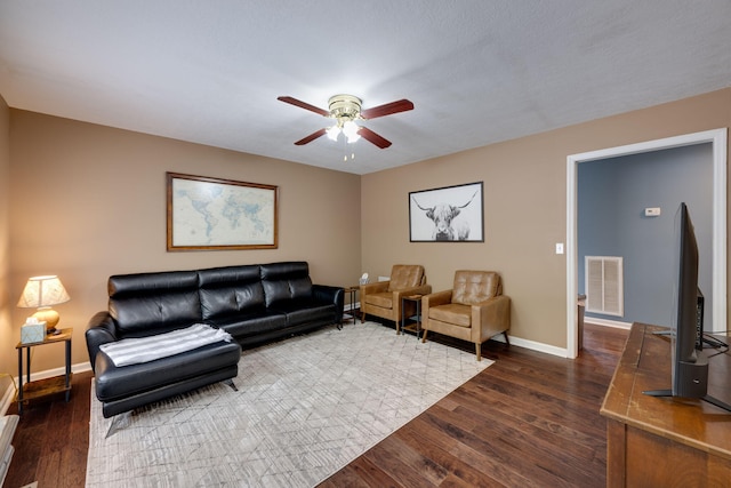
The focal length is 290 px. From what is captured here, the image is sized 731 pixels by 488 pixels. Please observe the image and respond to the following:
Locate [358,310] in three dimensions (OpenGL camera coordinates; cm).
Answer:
(-14, -121, -532)

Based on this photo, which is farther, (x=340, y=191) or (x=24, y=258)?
(x=340, y=191)

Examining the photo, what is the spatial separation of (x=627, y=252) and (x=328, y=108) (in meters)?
4.62

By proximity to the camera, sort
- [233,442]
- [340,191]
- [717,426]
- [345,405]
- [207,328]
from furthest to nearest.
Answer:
[340,191], [207,328], [345,405], [233,442], [717,426]

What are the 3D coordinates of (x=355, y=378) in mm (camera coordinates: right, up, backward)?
(-93, -1286, -2779)

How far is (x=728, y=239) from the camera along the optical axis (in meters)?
2.39

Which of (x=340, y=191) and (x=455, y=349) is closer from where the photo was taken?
(x=455, y=349)

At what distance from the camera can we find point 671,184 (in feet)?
12.6

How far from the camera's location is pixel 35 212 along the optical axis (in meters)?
2.79

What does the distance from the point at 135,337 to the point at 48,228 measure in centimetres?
141

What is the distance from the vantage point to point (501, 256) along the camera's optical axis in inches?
149

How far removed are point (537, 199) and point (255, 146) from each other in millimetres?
3613

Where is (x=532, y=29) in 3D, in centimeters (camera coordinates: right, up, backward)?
(98, 126, -171)

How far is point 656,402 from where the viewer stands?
3.33ft

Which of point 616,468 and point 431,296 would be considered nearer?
point 616,468

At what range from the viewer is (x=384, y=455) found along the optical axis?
1.82 meters

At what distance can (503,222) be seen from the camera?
12.3 feet

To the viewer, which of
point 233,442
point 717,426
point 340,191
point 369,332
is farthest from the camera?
point 340,191

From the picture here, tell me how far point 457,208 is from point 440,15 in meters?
2.89

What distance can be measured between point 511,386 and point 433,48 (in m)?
2.79

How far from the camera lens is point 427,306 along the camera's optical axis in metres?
3.65

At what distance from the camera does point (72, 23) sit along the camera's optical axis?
1.66 metres

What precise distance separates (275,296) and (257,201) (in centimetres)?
141
